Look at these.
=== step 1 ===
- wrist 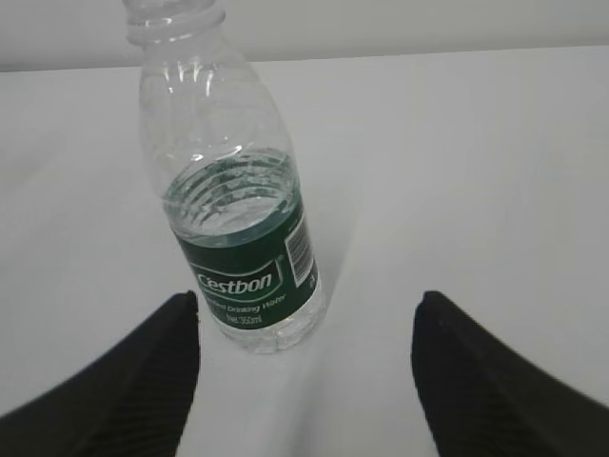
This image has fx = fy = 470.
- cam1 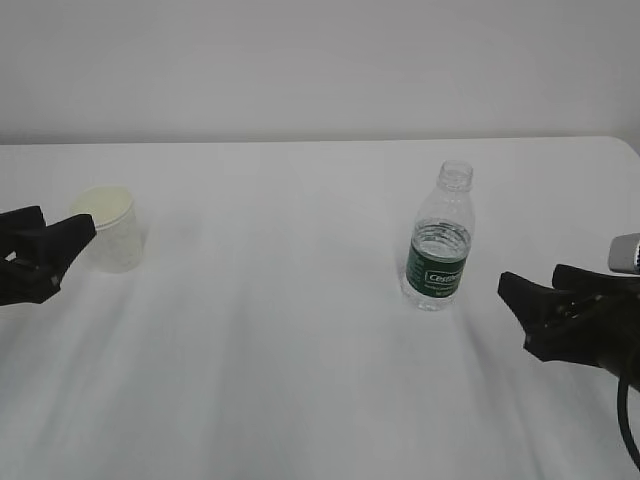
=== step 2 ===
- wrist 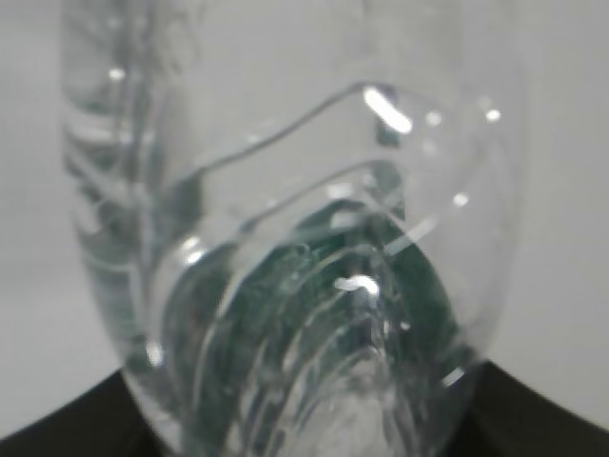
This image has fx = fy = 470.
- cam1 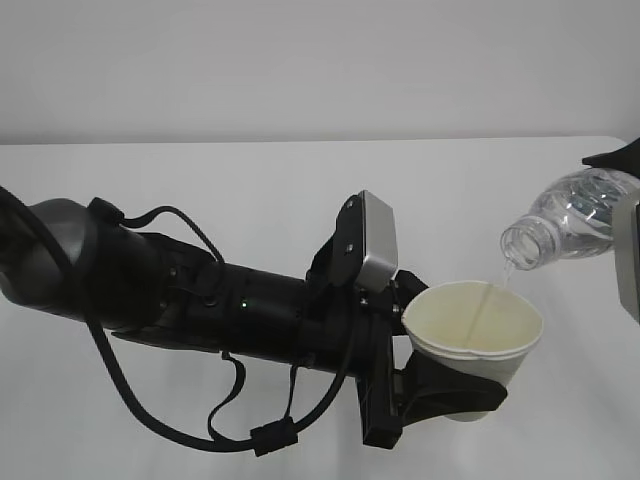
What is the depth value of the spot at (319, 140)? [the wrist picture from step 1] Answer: about 386 millimetres
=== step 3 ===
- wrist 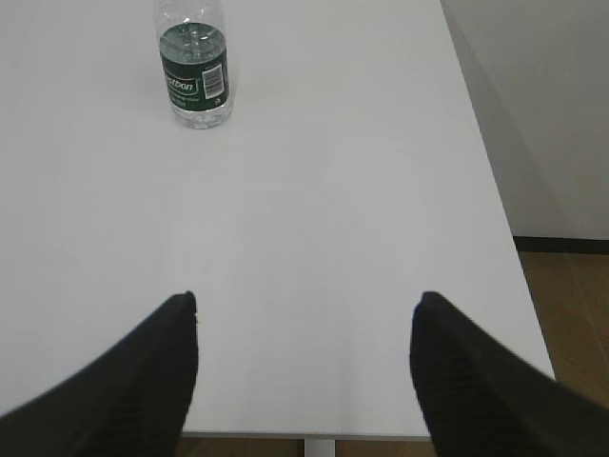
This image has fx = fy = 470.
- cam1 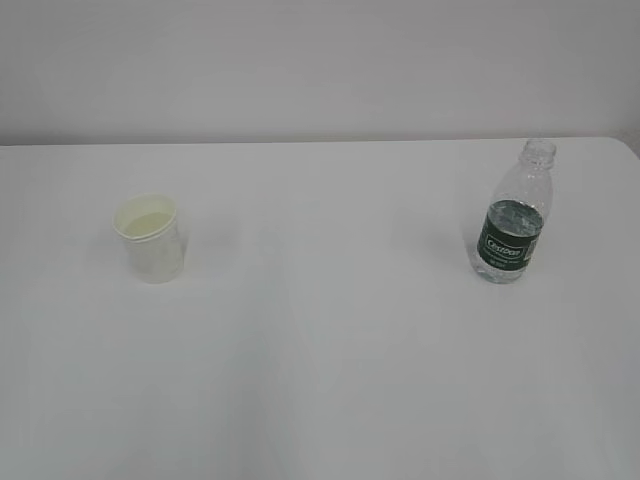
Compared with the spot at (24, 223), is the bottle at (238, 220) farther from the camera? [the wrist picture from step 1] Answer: no
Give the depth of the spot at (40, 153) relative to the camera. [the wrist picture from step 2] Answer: about 271 millimetres
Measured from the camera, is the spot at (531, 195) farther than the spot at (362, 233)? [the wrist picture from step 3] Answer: yes
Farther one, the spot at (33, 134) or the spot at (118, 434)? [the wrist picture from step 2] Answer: the spot at (33, 134)
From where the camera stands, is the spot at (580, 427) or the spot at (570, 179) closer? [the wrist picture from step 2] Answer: the spot at (580, 427)
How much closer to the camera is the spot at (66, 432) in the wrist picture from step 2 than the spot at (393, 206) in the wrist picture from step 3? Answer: 361 millimetres
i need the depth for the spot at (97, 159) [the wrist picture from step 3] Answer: about 436 millimetres
